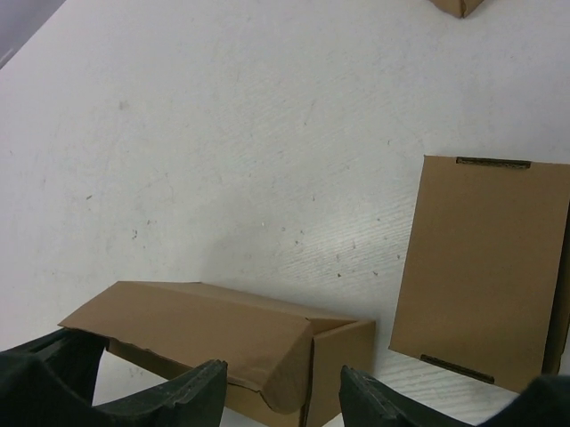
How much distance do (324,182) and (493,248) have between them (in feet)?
0.421

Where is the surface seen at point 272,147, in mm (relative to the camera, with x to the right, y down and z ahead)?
(-9, -54, 292)

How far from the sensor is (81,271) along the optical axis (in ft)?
1.403

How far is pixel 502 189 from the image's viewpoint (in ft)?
0.568

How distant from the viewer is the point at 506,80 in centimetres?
21.1

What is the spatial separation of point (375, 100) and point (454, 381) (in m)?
0.199

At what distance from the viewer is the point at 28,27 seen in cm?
47.4

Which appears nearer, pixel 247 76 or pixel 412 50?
pixel 412 50

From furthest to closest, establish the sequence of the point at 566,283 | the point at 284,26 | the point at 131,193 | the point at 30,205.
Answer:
the point at 30,205
the point at 131,193
the point at 284,26
the point at 566,283

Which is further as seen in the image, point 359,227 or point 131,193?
point 131,193

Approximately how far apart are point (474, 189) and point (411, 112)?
0.268 feet

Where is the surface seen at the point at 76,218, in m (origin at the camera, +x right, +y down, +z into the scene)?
(-0.256, 0.008, 0.431)

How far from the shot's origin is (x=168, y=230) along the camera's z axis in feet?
1.158

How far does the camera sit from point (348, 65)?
10.19 inches

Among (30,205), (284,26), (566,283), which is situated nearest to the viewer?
(566,283)

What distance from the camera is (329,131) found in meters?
0.268

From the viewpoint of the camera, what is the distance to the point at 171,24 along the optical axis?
0.345m

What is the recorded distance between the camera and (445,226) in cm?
18.7

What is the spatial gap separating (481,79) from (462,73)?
0.012 meters

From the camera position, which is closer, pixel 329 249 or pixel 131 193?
pixel 329 249

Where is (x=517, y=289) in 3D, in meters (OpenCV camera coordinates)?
(0.113, 0.037, 0.167)

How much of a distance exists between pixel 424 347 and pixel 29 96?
56.4 cm

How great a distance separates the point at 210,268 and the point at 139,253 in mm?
99
